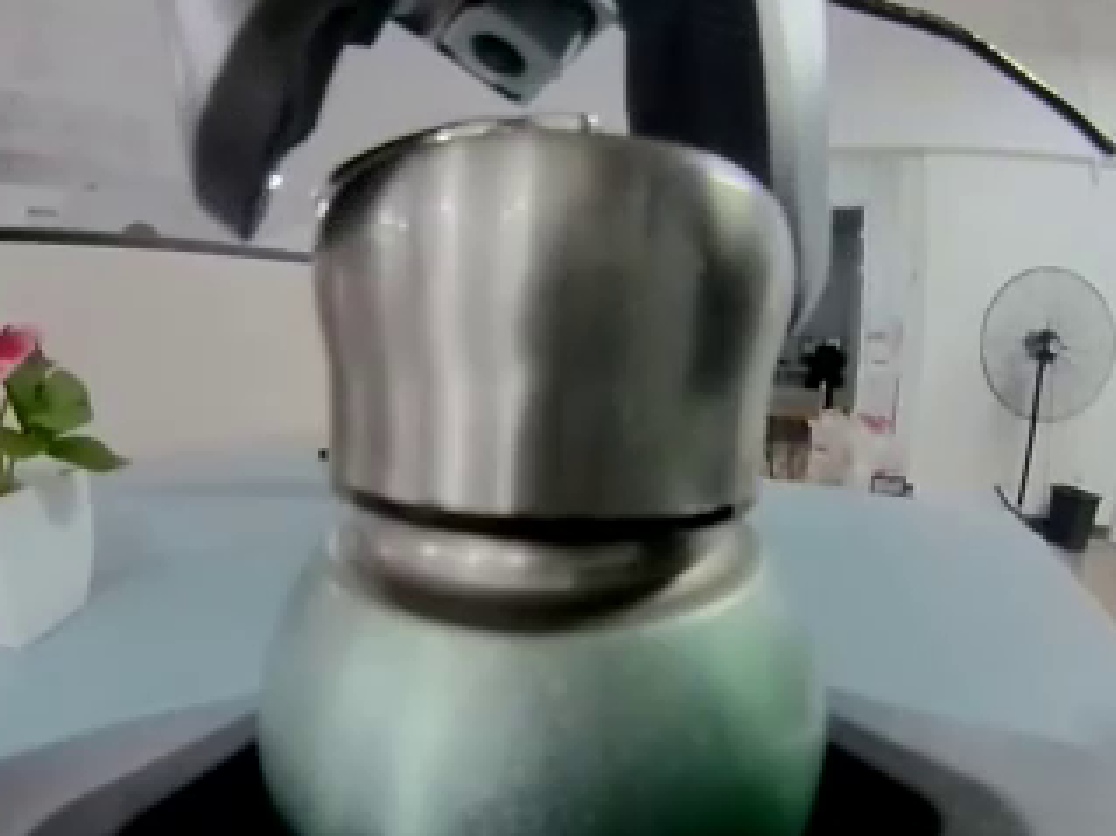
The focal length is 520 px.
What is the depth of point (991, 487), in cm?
216.1
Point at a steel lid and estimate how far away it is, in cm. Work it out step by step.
Pixel: (544, 341)
Edge pixels: (554, 127), (554, 526)
Size in pixels = 526 - 127 = 399 px
True size: about 4.9 cm
Distance from the camera = focal length * true size / size in pixels = 520 * 4.9 / 399 = 6.4 cm
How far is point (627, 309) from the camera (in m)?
0.061
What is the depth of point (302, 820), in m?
0.069
